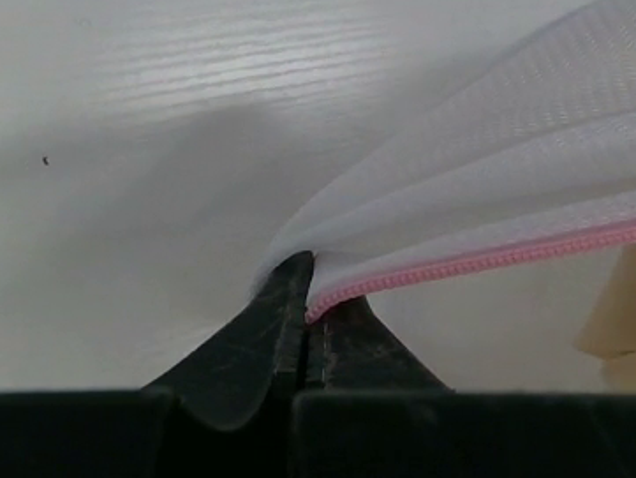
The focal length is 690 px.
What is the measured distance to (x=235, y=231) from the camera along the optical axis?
263mm

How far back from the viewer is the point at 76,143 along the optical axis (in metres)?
0.24

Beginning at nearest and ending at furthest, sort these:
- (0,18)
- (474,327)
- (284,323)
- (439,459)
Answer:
(439,459), (284,323), (0,18), (474,327)

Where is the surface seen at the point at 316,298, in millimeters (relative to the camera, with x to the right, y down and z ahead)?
(0, 10, 113)

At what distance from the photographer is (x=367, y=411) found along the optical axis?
0.03 metres

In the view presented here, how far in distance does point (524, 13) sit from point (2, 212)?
0.23 metres

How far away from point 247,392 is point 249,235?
188 millimetres

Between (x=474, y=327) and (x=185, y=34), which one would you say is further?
(x=474, y=327)

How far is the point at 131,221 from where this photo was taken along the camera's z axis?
0.810 ft

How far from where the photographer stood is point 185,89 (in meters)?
0.25

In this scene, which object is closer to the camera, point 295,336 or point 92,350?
point 295,336

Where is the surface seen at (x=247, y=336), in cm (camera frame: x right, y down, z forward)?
(-1.0, 1.3, 9.8)

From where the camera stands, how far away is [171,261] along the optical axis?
0.834 feet

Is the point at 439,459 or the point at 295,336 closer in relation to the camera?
the point at 439,459

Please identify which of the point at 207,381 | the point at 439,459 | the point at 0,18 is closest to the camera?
the point at 439,459

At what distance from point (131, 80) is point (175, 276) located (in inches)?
2.83

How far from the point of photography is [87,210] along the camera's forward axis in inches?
9.46

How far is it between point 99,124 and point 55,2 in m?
0.04

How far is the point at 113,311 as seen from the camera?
9.74 inches

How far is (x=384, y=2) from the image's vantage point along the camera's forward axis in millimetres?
279

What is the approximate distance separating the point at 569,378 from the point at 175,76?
21.0 centimetres

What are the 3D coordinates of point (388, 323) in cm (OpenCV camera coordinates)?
(3.0, 3.5, 29.3)

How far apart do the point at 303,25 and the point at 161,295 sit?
0.381 feet
